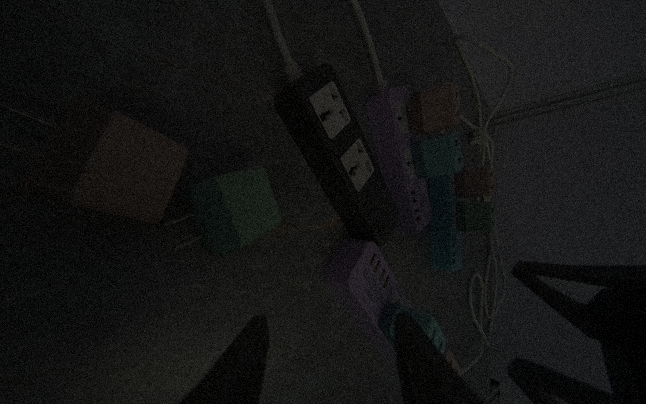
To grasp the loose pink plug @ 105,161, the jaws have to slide left.
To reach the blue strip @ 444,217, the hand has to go right.
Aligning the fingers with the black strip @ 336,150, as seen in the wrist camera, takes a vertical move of 3.7cm up.
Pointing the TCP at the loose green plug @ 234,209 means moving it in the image up.
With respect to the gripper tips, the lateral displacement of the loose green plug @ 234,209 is 5.3cm to the left.
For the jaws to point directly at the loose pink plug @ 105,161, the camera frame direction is up.
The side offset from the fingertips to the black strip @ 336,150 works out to 0.9cm to the right.
